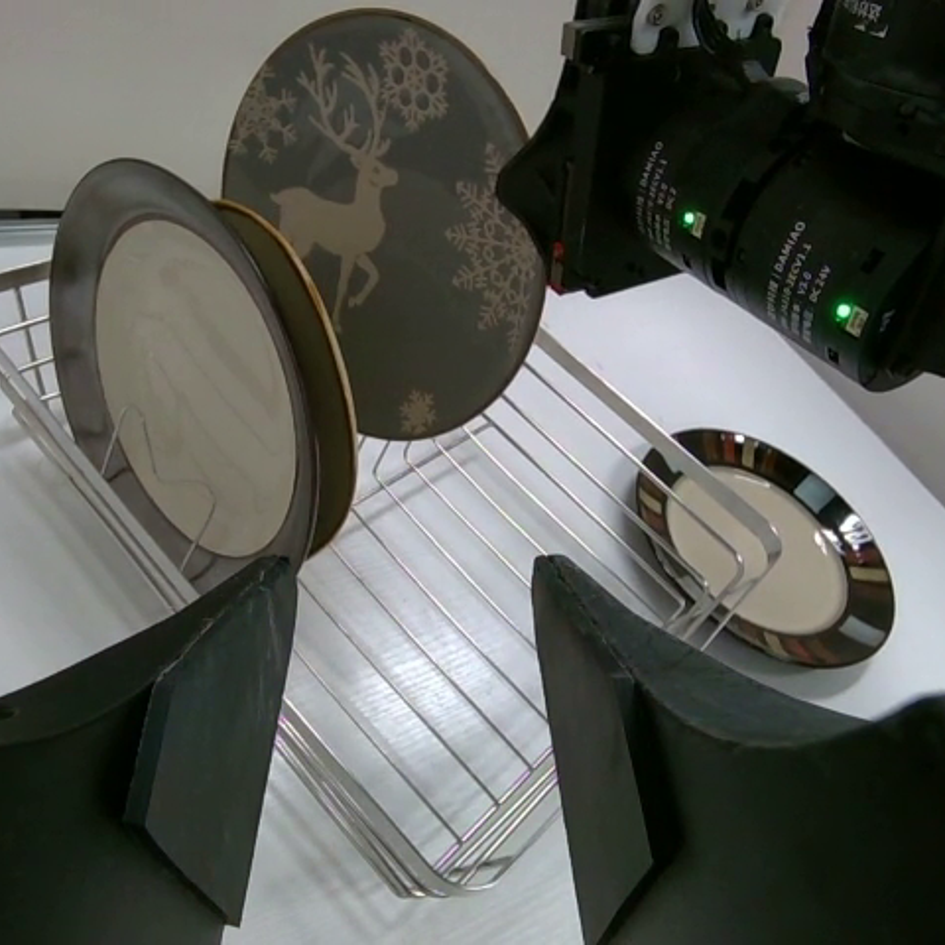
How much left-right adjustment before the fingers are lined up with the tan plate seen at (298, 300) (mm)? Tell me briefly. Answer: About 55 mm to the left.
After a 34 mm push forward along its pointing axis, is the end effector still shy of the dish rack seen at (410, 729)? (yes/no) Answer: yes
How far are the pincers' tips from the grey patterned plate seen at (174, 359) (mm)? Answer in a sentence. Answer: The gap is 271 mm.
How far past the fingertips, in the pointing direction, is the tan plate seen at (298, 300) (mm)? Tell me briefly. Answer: Around 191 mm to go.
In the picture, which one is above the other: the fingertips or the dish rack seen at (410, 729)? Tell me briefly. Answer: In the picture, the fingertips are above the dish rack seen at (410, 729).
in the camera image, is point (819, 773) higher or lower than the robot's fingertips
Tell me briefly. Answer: In the camera image, point (819, 773) appears lower than the robot's fingertips.
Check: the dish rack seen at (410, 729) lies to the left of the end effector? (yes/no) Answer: yes
